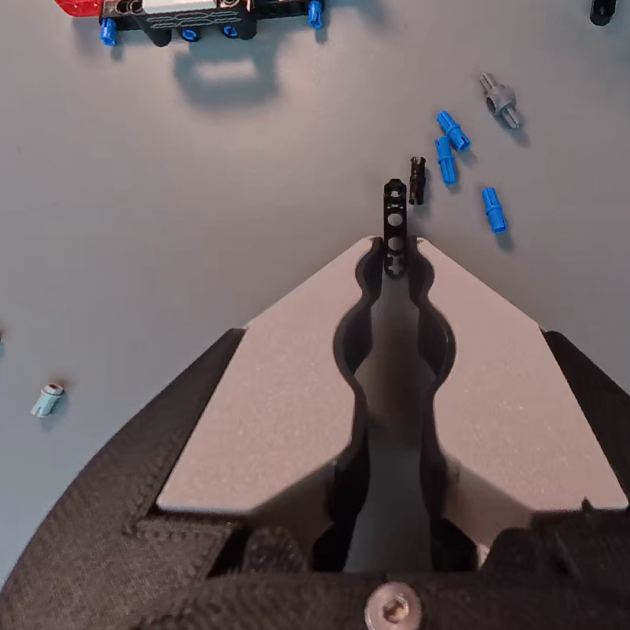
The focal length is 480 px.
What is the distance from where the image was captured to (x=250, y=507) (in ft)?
0.224

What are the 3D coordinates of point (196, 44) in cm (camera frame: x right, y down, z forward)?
(-4.3, -10.5, 19.0)

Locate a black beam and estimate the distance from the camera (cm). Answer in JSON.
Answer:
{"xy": [394, 229], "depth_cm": 15.0}

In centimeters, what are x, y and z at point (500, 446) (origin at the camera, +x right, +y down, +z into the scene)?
(2.9, 2.0, 7.0)

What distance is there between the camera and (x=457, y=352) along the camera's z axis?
87 millimetres

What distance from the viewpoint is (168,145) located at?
0.184 m

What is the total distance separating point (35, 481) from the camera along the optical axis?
0.173m

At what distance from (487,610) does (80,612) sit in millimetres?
45

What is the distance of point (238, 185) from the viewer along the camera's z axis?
175 millimetres

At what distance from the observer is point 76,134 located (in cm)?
19.4

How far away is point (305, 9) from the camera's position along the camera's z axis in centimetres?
17.8

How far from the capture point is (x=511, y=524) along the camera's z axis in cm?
6.3

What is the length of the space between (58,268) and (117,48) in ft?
0.293
